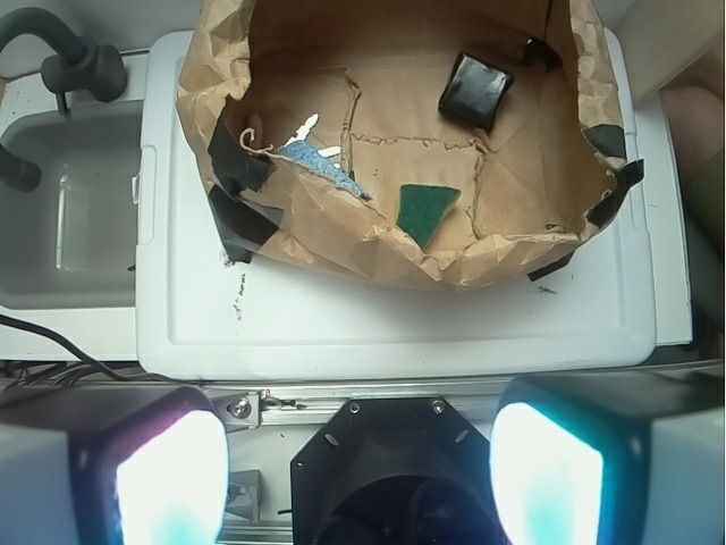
Depth reading at the grey bin @ (68, 210)? I need it in cm. Number only. -> 32
How far off is the black box @ (477, 89) from whoever took this picture? I need it in cm. Number only. -> 28
Depth estimate for the green sponge @ (427, 210), please. I need it in cm. Number only. -> 27
What's the length of the vector from the grey bin @ (68, 210) to the green sponge @ (427, 210)? I need it in cm. Number only. -> 31
When you look at this picture and think about how far things are from the camera, which would you say is nearer, pixel (396, 143) or pixel (583, 172)? -> pixel (583, 172)
In this picture, how far from the camera is pixel (342, 351)? I need it in cm. Number only. -> 29
I'd like to know the distance between pixel (687, 279) and the black box @ (477, 89). I need it in cm. Number only. -> 23
